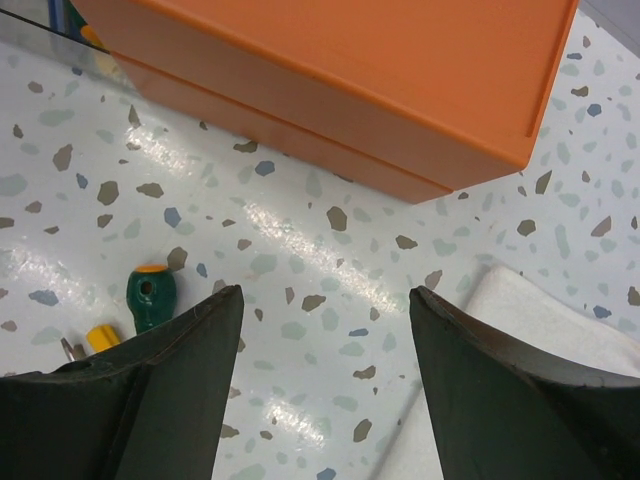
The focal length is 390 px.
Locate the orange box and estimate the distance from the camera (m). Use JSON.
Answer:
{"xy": [330, 79], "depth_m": 0.176}

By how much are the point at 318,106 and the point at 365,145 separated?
4.3 cm

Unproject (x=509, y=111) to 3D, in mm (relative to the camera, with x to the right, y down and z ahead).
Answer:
(89, -66, 191)

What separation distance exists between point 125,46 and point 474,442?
0.798ft

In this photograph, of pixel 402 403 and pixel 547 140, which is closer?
pixel 402 403

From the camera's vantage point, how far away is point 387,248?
33.1cm

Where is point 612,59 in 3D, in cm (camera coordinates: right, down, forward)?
(27.5, -18.0, 37.6)

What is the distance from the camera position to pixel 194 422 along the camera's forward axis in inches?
3.82

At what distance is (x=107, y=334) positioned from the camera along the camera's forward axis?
0.914 ft

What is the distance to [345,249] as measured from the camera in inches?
12.80

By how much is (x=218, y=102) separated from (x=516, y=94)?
0.567 ft

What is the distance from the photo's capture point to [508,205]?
352 mm

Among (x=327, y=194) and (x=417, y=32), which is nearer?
(x=417, y=32)

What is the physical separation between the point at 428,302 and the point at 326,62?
0.382 feet

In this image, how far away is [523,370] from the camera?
7.1 cm

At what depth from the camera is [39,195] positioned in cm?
28.7

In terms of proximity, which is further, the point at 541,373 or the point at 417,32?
the point at 417,32

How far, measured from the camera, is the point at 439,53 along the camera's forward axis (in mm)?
186
